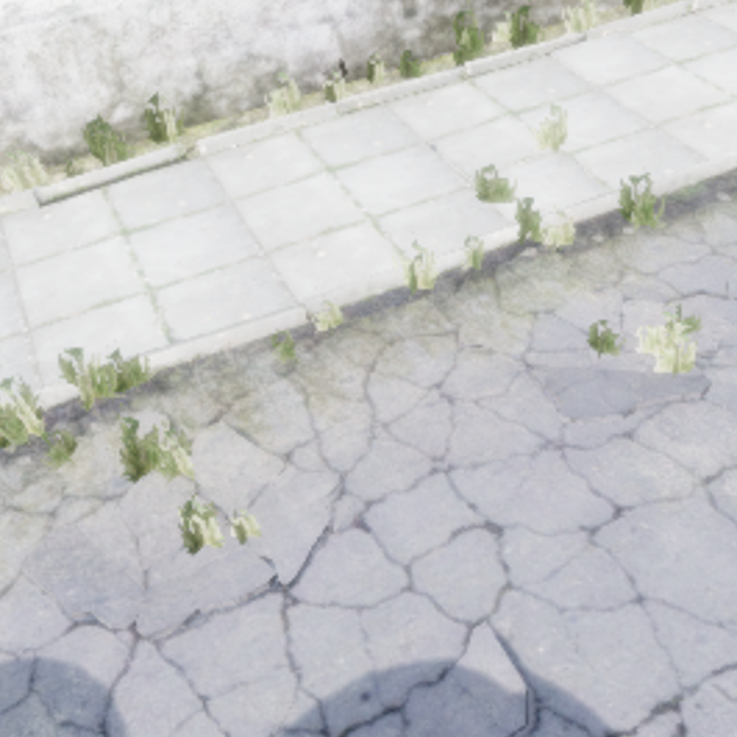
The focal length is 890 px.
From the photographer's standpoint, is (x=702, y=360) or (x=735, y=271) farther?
(x=735, y=271)

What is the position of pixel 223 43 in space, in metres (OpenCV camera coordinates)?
(-1.43, -3.25, 9.42)

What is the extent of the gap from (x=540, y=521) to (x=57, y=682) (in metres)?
2.86

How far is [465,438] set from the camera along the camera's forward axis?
19.1ft

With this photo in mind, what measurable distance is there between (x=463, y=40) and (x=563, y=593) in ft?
23.8

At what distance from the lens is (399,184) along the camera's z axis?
8.38 m

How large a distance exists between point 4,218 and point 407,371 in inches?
181

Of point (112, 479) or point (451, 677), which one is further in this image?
point (112, 479)

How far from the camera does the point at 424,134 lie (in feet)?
29.7

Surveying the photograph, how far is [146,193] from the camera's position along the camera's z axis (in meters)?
8.81

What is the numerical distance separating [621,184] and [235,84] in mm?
4447

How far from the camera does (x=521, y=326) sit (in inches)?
260

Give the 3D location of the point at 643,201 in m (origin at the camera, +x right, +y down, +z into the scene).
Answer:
(2.27, -1.34, 7.28)

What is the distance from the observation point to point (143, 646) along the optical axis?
4924mm

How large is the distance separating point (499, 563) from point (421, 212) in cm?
386

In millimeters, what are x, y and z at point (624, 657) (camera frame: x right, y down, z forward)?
(1345, 1523, 4473)

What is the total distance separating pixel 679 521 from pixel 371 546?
1832 mm

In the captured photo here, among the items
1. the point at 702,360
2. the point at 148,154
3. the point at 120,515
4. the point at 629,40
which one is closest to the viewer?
the point at 120,515

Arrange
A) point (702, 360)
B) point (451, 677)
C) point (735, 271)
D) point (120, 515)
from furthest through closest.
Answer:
point (735, 271) > point (702, 360) > point (120, 515) > point (451, 677)

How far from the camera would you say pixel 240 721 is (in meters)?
4.50

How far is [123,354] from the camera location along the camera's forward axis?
22.4ft

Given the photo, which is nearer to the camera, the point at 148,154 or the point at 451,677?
the point at 451,677

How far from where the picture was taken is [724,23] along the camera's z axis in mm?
10255
